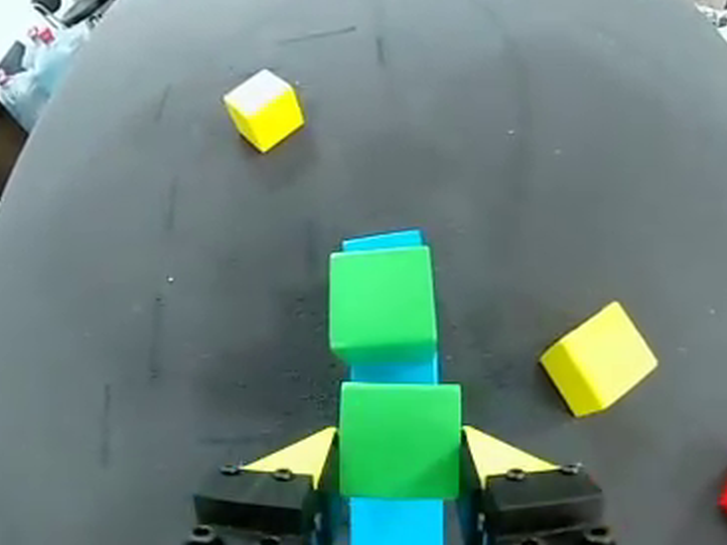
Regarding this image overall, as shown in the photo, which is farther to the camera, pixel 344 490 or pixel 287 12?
pixel 287 12

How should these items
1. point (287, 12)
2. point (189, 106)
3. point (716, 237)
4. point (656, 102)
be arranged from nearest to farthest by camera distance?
point (716, 237)
point (656, 102)
point (189, 106)
point (287, 12)

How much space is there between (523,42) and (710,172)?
154 millimetres

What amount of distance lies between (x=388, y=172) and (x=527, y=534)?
0.180 m

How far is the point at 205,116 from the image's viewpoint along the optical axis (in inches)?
9.93

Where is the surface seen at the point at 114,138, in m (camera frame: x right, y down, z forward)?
(-0.189, -0.100, 0.262)

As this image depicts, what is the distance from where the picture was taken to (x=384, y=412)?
0.106 meters

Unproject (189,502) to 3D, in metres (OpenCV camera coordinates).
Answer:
(-0.079, 0.100, 0.154)

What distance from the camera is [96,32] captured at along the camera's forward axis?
368mm

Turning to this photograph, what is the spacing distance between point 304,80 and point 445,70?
0.091m

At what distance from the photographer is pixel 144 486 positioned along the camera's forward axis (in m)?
0.158

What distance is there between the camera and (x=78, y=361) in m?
0.190

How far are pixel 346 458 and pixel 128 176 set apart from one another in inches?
9.21

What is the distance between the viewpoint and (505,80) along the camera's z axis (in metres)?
0.231

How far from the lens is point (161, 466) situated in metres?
0.162

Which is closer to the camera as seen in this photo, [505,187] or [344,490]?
[344,490]

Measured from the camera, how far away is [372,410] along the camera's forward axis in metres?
0.107

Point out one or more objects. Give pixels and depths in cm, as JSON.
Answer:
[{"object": "blue cubes", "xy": [398, 532], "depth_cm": 11.6}]
